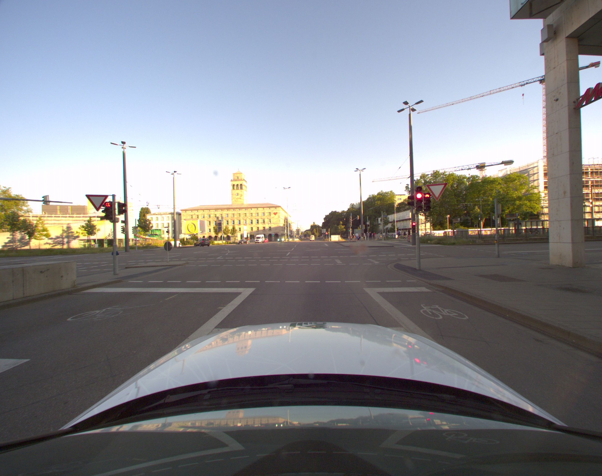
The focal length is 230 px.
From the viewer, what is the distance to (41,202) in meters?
20.4

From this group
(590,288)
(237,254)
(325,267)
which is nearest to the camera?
(590,288)

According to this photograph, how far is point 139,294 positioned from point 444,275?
32.6ft

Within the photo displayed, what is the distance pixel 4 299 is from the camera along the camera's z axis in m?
5.15

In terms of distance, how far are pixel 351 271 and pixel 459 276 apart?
3909 mm

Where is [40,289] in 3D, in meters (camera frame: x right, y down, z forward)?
(-6.87, 1.35, 5.85)

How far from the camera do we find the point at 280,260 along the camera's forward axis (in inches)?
556

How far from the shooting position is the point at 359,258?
14741mm

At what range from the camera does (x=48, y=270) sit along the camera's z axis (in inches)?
238

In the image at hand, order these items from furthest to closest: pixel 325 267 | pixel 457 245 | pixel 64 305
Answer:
pixel 457 245, pixel 325 267, pixel 64 305

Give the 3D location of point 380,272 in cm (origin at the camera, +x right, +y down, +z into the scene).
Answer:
(320, 149, 960)

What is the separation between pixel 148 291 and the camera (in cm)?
659

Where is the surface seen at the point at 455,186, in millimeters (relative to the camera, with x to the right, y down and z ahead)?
(49635, -16421, 74435)

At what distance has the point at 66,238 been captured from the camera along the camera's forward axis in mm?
60039

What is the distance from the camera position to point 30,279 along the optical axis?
564 centimetres

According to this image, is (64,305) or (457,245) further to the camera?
(457,245)

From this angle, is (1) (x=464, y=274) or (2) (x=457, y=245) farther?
(2) (x=457, y=245)

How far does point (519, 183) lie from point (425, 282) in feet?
275

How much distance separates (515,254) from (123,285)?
21656 mm

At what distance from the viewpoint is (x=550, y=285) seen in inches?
258

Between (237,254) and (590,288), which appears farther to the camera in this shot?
(237,254)

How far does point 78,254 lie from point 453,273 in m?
40.6

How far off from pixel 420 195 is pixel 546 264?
253 inches
